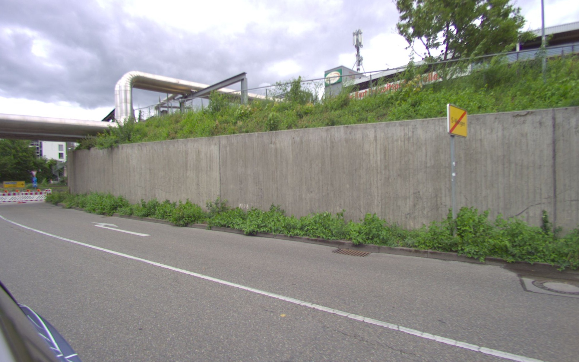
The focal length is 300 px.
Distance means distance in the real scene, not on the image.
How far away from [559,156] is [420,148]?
263cm

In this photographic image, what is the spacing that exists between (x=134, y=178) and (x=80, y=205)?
4.36 metres

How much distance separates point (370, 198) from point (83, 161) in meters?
22.7

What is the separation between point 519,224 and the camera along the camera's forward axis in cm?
572

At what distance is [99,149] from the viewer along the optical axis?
19.7 m

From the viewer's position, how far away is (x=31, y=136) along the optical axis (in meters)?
22.5

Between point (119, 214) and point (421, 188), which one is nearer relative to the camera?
point (421, 188)

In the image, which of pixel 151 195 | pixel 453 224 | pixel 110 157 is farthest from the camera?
pixel 110 157

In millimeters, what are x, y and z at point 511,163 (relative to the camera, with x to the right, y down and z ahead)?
(4937, -347, 6545)

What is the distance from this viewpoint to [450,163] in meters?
7.22

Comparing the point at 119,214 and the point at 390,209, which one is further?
the point at 119,214

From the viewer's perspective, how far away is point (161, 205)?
45.2 ft

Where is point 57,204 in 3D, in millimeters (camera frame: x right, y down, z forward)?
(-16531, 1752, 21898)

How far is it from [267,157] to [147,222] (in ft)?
19.1

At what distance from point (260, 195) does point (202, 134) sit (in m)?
5.28

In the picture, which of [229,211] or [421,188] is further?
[229,211]

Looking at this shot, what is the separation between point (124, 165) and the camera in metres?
16.9

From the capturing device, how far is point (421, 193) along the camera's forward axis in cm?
761

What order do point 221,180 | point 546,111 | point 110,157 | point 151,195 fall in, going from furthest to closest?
point 110,157
point 151,195
point 221,180
point 546,111

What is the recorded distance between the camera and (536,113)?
6.28 metres

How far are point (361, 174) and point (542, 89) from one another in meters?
4.84

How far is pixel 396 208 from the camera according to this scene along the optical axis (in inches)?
315

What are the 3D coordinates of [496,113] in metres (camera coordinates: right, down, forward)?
(4.72, -1.44, 6.73)
